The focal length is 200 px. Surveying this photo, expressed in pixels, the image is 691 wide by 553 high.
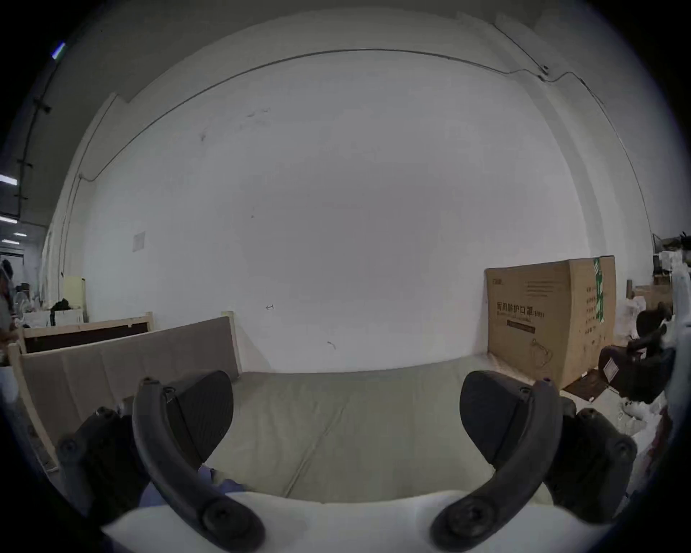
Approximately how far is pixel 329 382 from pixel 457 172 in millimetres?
1392

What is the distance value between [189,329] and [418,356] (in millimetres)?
1149

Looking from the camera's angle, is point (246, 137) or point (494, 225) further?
point (246, 137)

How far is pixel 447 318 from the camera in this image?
102.3 cm

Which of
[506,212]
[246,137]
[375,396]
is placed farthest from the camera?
[246,137]

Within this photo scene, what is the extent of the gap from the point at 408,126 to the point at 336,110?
0.497 m

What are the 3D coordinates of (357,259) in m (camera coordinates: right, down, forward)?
(0.063, -0.094, 1.062)

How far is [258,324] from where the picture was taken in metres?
1.087

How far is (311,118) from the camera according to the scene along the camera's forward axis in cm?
110.1

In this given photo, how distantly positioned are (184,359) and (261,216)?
85.9 cm

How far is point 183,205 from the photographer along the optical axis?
3.777 feet

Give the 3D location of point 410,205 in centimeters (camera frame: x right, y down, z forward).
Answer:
(35.8, -39.9, 104.7)

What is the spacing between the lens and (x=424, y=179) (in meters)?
1.042

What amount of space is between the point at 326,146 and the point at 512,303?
1353mm

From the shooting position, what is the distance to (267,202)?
43.47 inches

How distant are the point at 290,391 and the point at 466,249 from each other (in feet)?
3.867

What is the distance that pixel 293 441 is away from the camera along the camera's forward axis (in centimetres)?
48.6

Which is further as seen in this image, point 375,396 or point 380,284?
point 380,284

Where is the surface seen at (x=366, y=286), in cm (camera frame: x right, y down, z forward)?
(10.7, 4.4, 105.6)

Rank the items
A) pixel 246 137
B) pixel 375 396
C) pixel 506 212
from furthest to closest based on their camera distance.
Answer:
pixel 246 137 → pixel 506 212 → pixel 375 396

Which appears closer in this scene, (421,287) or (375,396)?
(375,396)

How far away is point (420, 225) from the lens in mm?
1043

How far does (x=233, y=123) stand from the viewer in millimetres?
1153
